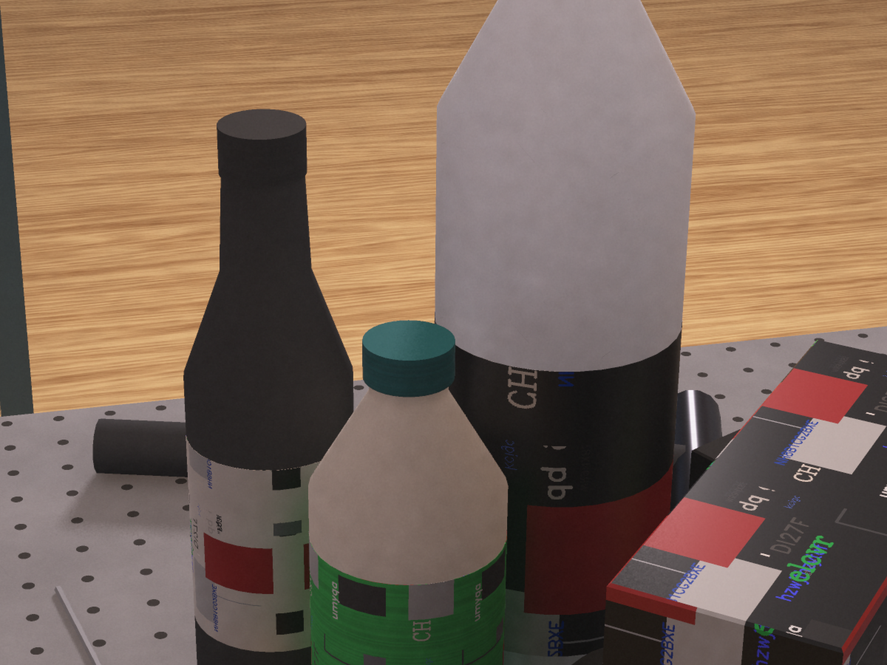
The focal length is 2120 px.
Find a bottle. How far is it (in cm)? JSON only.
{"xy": [259, 403], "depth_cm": 72.1}
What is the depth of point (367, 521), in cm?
67.7
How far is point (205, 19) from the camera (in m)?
4.205
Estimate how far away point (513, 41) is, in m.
0.688
